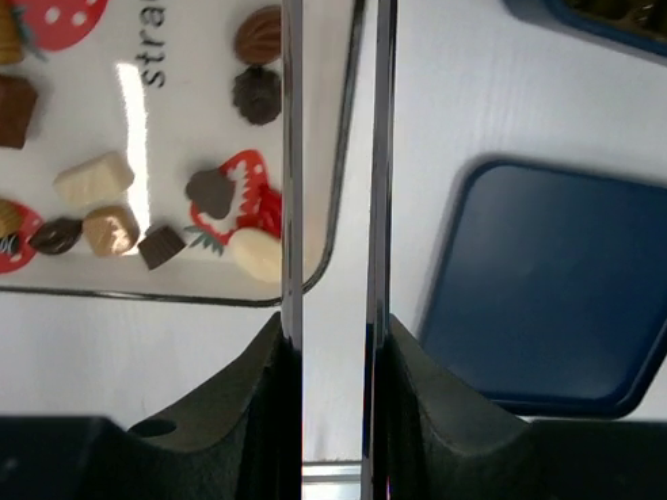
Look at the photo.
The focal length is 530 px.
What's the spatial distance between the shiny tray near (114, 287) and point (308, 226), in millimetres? 123
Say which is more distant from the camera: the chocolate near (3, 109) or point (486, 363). point (486, 363)
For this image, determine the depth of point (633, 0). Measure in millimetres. 277
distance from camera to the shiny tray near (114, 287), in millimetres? 323
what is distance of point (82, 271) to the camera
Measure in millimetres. 319
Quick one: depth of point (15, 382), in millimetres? 354
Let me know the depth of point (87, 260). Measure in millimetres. 317
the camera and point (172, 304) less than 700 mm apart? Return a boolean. True
